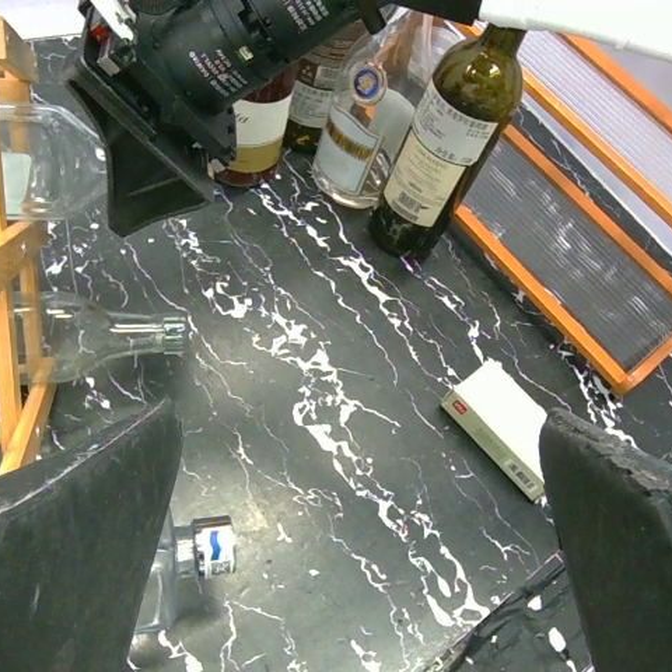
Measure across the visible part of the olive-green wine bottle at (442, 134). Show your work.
True span: about 6.8 cm
Endpoints: (413, 120), (486, 156)
Apparent span = sqrt((486 - 413)^2 + (156 - 120)^2) = 81 px
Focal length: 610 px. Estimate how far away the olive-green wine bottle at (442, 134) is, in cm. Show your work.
Distance from the camera = focal length * true span / apparent span = 610 * 6.8 / 81 = 51.2 cm
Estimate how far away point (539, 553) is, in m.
0.491
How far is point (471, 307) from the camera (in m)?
0.609
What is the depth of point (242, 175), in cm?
58.7
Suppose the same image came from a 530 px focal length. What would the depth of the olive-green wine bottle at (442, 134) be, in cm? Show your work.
Distance from the camera = focal length * true span / apparent span = 530 * 6.8 / 81 = 44.5 cm
